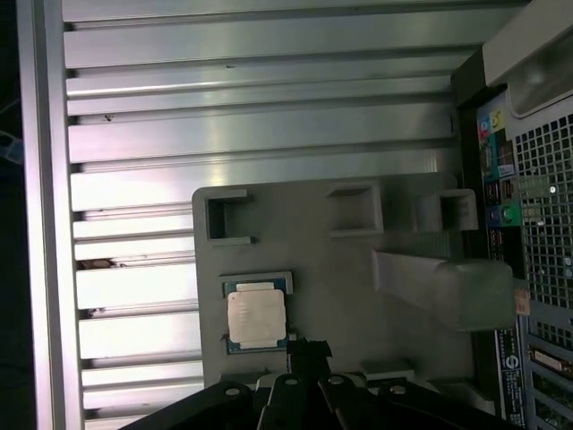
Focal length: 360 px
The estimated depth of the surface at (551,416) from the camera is 25.0 centimetres.
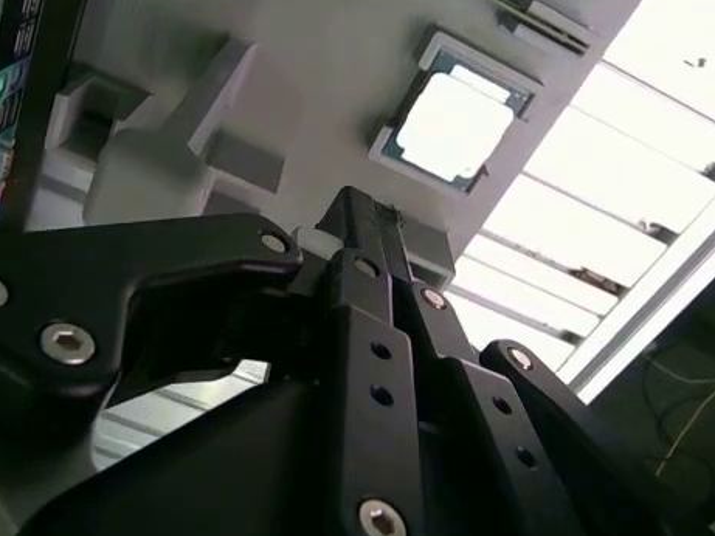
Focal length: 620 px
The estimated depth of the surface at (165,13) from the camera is 26.4 centimetres.
